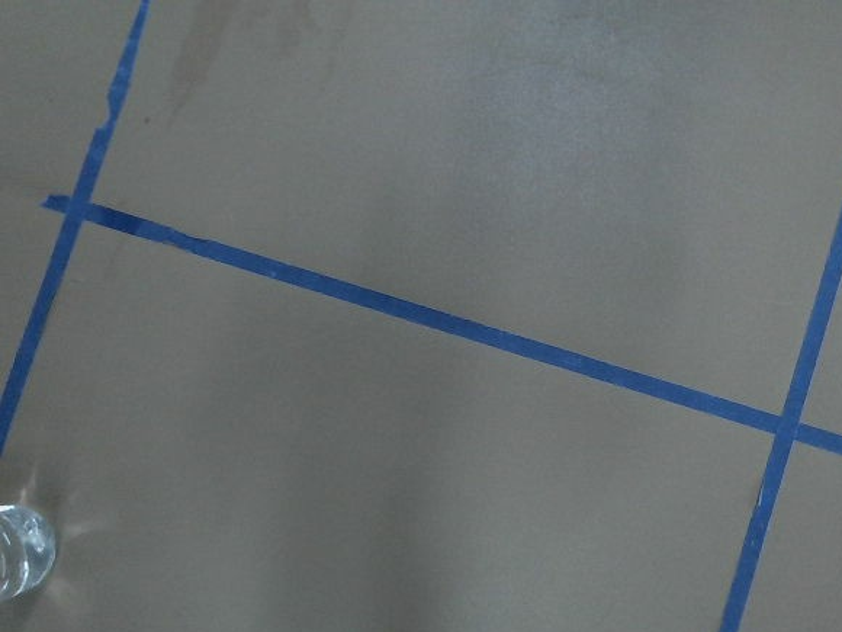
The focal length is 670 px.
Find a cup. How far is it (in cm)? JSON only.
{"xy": [19, 552], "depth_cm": 32.4}
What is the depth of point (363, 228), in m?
0.363
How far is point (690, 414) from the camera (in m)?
0.359
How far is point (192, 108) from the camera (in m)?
0.366
